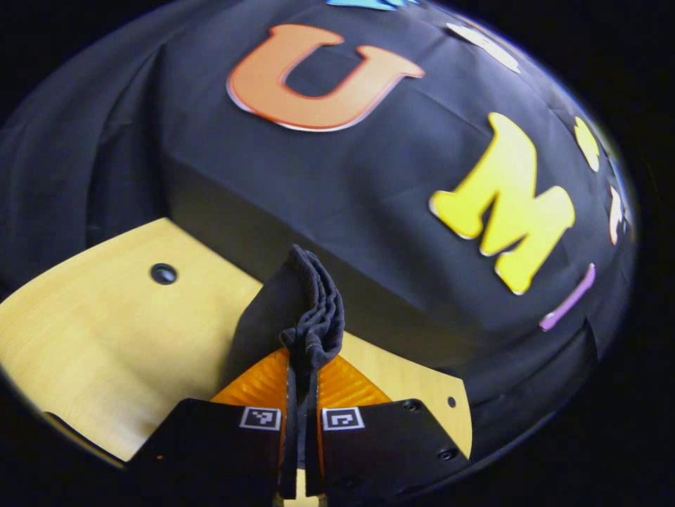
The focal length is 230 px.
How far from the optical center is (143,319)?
0.217 m

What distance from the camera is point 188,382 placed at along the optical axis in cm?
19.3

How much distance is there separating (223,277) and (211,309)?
0.324ft

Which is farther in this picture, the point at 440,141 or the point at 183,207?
the point at 183,207

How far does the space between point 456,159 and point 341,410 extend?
0.411 meters

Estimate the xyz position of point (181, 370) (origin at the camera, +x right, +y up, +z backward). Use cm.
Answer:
(-19.6, -17.3, -20.2)

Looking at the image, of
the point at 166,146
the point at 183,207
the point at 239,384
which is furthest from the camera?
the point at 183,207

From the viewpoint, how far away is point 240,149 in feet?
1.015

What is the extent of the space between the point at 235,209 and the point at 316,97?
262 mm

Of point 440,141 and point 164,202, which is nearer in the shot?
point 440,141

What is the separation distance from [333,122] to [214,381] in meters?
0.465

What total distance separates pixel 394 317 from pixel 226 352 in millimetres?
340

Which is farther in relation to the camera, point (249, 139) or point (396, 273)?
point (396, 273)

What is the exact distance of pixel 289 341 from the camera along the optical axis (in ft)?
0.391

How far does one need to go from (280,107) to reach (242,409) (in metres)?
0.407

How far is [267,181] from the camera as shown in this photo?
1.100 ft

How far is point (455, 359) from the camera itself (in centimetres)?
54.1

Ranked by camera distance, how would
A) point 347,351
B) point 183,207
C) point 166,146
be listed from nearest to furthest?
1. point 166,146
2. point 183,207
3. point 347,351

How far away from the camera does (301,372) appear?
0.102 m

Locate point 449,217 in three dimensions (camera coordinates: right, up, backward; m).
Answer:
(0.197, 0.070, -0.354)

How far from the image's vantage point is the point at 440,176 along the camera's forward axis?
333 mm

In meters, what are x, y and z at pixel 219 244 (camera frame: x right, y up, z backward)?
(-0.240, 0.022, -0.416)

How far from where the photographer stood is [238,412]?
0.056 metres
